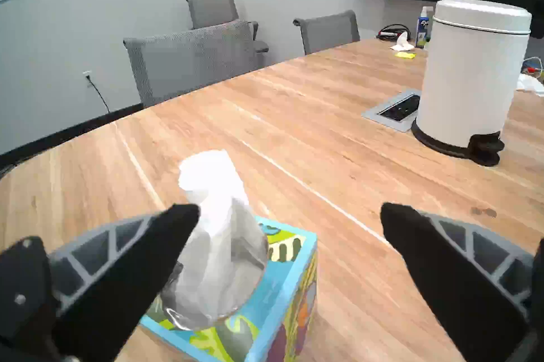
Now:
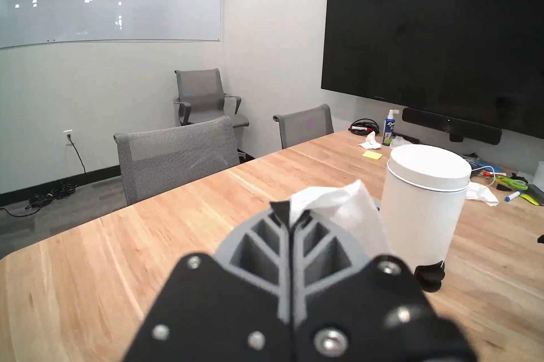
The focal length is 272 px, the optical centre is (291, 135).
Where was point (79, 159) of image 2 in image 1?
[102, 100]
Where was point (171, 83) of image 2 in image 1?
[184, 12]
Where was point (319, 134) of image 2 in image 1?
[345, 41]
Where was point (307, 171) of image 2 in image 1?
[336, 70]
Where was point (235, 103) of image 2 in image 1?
[252, 29]
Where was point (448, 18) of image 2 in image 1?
out of view
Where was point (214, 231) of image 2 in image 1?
[236, 121]
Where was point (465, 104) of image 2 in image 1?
out of view
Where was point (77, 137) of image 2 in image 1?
[97, 77]
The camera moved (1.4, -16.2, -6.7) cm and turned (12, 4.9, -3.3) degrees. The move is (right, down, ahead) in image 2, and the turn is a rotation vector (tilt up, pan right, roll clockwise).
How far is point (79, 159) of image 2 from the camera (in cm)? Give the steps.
Same point in image 1: (102, 100)
Lens distortion: too large to triangulate
Depth by eye ≈ 210.3 cm
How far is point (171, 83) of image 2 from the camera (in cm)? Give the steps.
Same point in image 1: (184, 12)
Lens distortion: too large to triangulate
Depth by eye ≈ 250.1 cm
